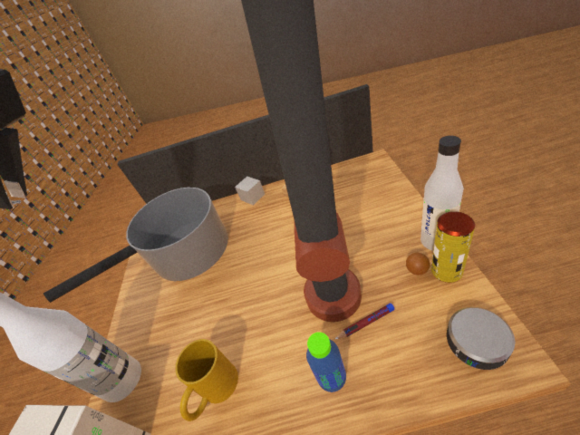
Straight-line distance, the bottle at (441, 188) to the marker at (366, 321): 0.254 meters.
Judging by eye, the ball at (418, 264) is 0.559 meters from the camera.
The real-world distance between the pot at (162, 231) and the ball at (418, 264) is approximately 0.618 meters.
The picture puts the spot at pixel (540, 411) at a depth of 1.128 meters.
Straight-line distance, the spot at pixel (330, 231) to the spot at pixel (540, 411): 1.294 meters.
Straight-line distance, the spot at pixel (201, 257) to the spot at pixel (305, 101): 0.487 meters.
